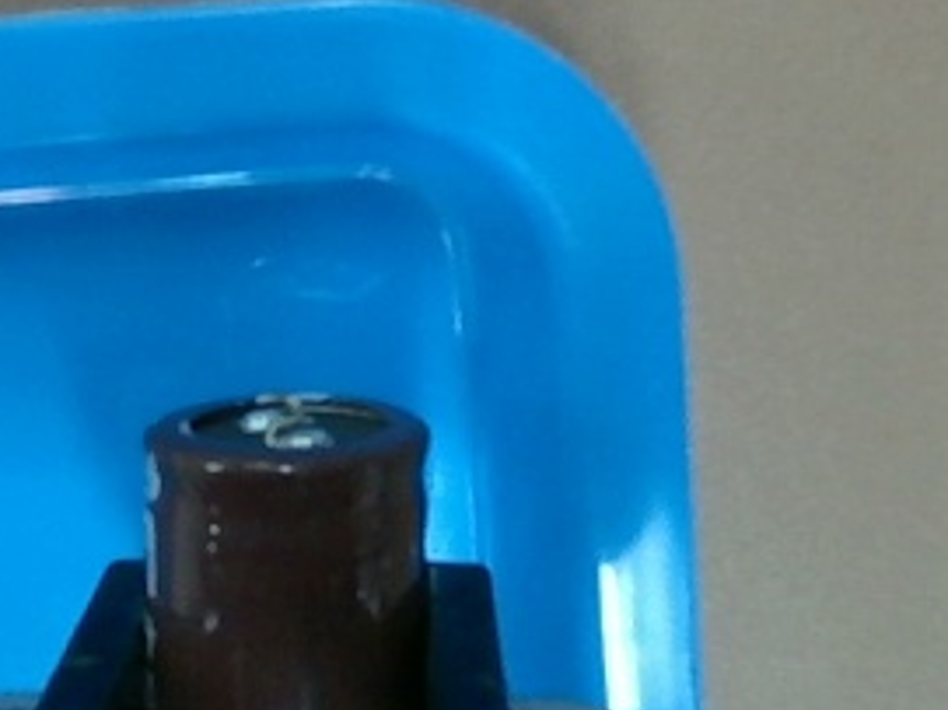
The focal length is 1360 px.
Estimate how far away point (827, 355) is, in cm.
18.8
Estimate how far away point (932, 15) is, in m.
0.182
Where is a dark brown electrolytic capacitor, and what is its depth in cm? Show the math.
Position in the image: (285, 494)
Edge pixels: (152, 697), (421, 697)
Size in pixels = 421 - 152 = 269 px
Physical size ≈ 2.7 cm
Distance from the camera = focal length · physical size / size in pixels = 1360 · 2.7 / 269 = 13.7 cm
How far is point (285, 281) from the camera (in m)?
0.182
